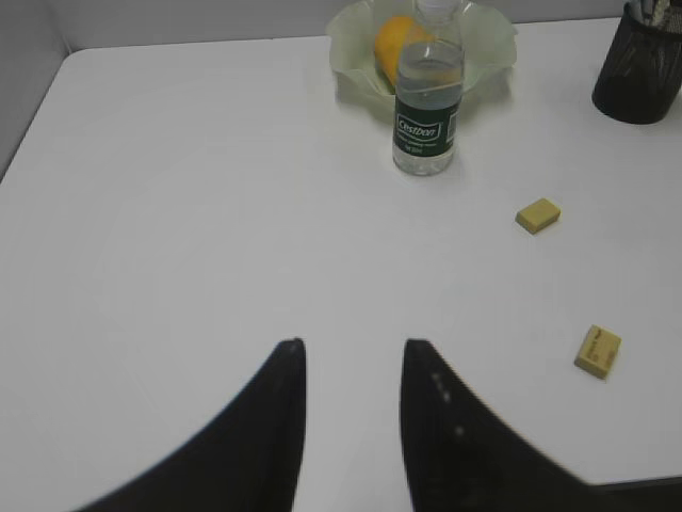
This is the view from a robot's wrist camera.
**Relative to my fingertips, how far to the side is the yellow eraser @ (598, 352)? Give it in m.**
right: 0.174 m

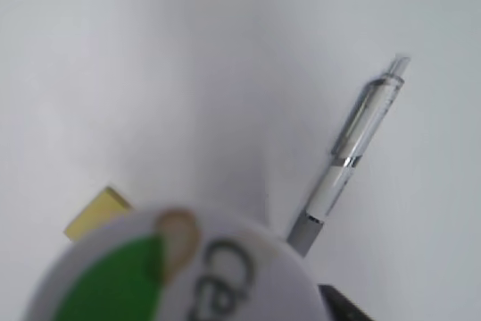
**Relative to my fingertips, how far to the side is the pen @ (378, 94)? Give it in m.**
right: 0.088 m

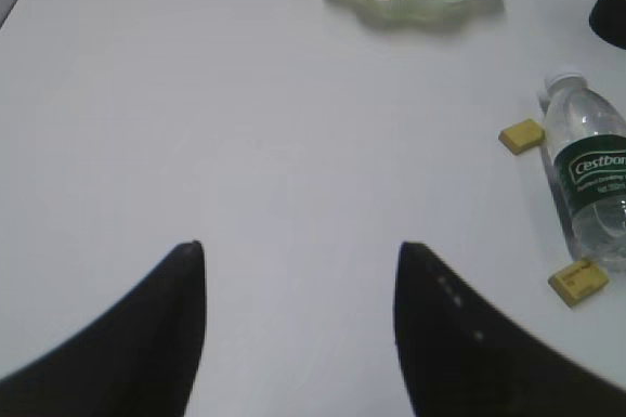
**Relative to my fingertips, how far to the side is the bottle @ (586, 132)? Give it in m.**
right: 0.217 m

